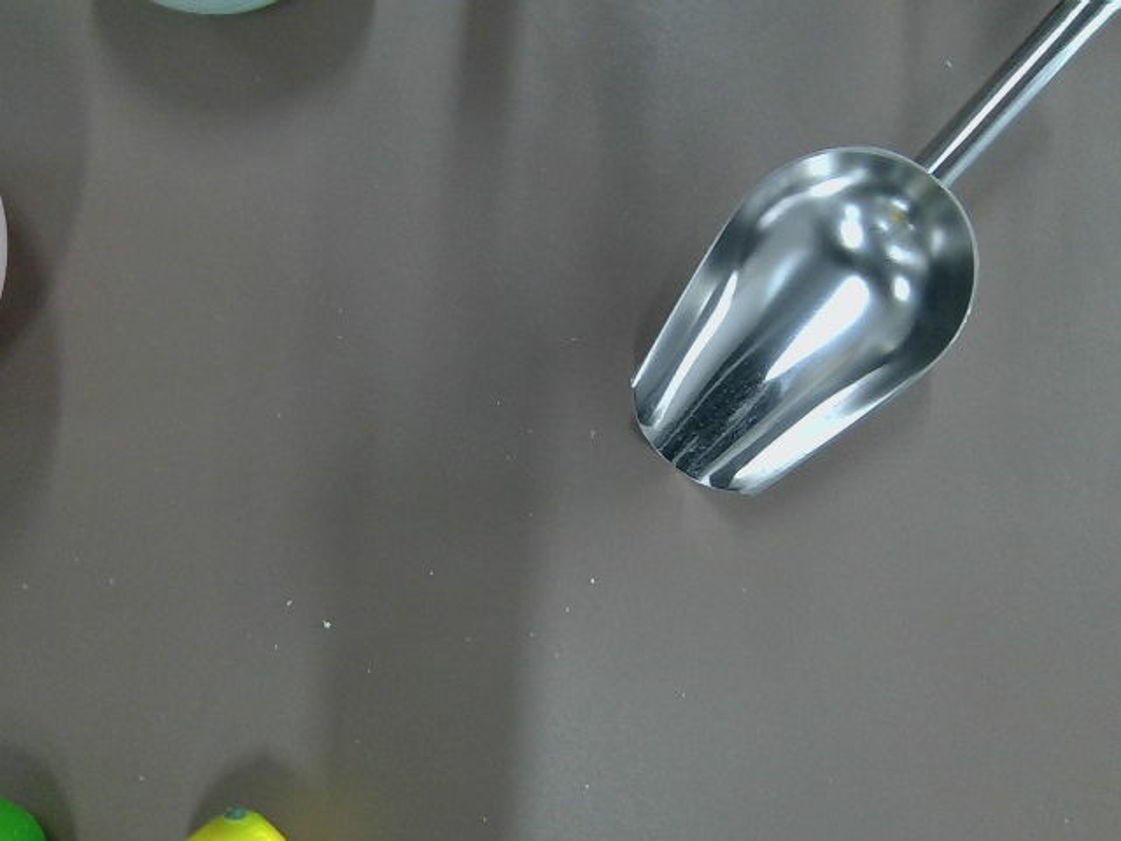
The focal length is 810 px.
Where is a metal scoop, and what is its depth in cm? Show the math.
Location: (831, 289)
Edge pixels: (816, 152), (969, 306)
Apparent span = √((969 - 816)² + (306 - 152)²) = 217 px
Real span ≈ 8.2 cm
Depth = focal length · real span / apparent span = 810 · 8.2 / 217 = 30.6 cm
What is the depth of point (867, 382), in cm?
31.4
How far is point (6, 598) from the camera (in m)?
0.364
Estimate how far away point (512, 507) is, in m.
0.351
